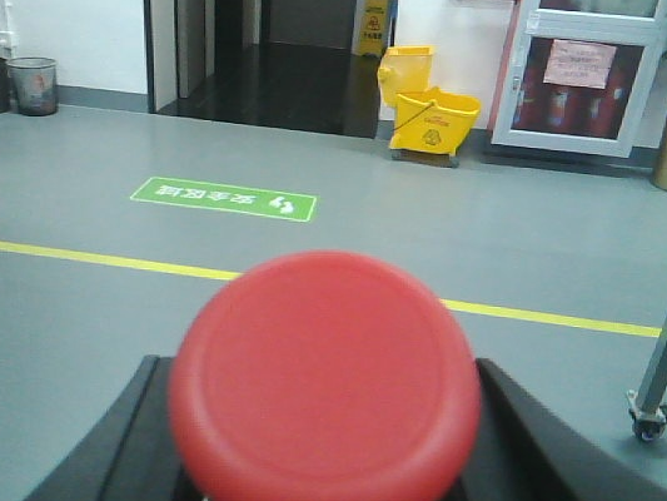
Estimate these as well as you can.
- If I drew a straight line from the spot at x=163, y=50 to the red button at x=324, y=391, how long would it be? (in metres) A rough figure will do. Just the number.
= 4.0
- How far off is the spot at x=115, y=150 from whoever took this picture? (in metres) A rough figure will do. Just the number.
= 3.2
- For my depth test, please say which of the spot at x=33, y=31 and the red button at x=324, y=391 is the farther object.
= spot at x=33, y=31
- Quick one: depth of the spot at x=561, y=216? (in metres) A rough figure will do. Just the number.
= 2.9
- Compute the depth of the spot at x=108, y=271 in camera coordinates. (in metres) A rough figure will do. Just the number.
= 2.1
